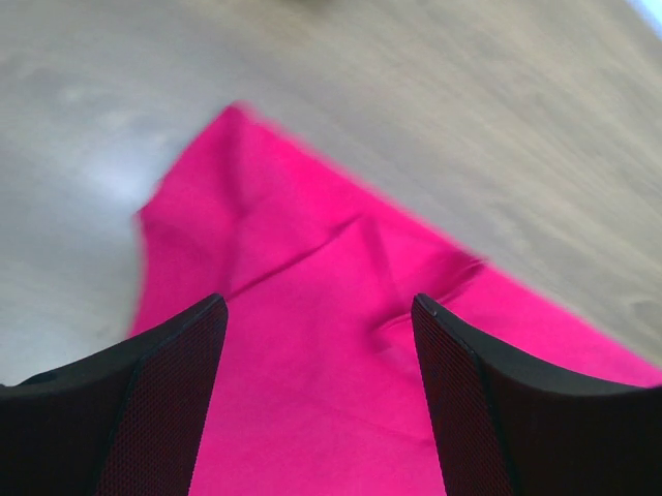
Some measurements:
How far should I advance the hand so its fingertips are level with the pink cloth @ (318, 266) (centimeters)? 7 centimeters
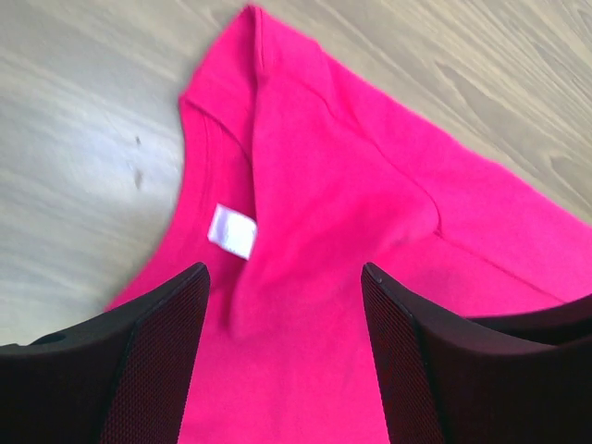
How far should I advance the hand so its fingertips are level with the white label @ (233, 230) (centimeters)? 8 centimeters
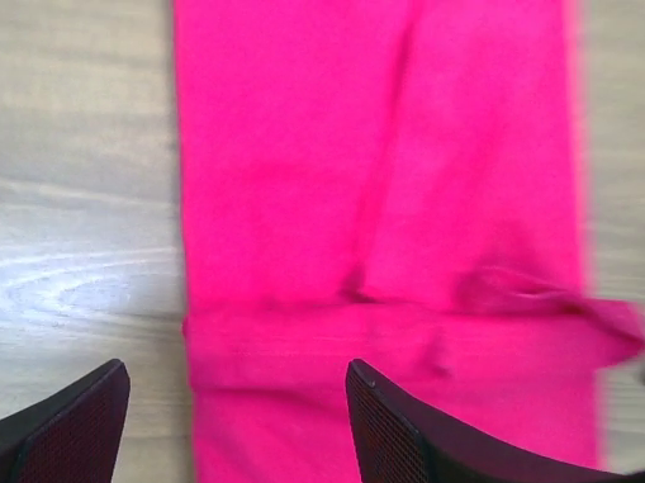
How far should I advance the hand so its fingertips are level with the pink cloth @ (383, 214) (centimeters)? 13 centimeters
